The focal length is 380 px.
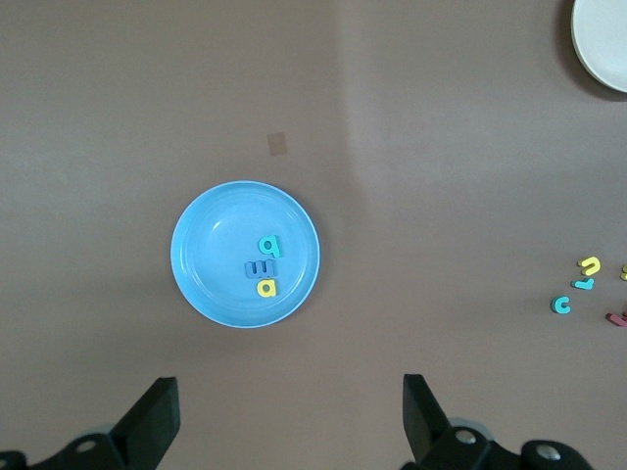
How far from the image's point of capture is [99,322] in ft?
1.757

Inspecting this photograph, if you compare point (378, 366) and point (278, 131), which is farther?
point (378, 366)

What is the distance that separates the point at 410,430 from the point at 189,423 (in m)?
0.511

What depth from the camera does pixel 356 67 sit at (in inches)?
20.01

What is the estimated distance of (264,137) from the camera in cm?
51.5

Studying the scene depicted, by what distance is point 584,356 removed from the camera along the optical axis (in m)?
0.552

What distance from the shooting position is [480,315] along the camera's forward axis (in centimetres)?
54.4

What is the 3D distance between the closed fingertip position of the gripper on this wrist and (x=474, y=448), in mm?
84

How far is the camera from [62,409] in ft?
1.795

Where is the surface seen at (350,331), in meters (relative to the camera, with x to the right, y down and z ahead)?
(0.048, 0.132, 0.543)

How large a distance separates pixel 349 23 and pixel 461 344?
1.552ft

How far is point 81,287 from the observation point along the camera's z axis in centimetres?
53.0

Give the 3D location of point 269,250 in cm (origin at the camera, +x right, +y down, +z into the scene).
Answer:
(-6.4, 1.5, 51.9)

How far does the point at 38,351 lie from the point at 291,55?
54.6 cm

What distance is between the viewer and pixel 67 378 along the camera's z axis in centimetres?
54.3

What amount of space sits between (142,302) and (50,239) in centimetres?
15.3

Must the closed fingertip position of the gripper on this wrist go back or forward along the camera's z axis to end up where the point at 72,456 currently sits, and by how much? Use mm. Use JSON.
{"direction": "back", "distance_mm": 65}

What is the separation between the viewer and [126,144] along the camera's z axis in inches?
20.18

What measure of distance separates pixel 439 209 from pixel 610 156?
0.251m

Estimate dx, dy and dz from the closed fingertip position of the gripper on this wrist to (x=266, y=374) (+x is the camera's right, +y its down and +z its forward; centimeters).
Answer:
(-6.1, 13.3, 38.3)

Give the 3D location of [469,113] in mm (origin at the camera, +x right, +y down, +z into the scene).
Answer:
(210, -173, 517)

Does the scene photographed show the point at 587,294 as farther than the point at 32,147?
Yes

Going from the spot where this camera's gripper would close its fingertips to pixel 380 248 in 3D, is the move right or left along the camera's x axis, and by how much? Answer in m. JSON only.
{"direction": "right", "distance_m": 0.100}

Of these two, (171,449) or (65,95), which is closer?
(65,95)

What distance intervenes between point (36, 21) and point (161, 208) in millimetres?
288
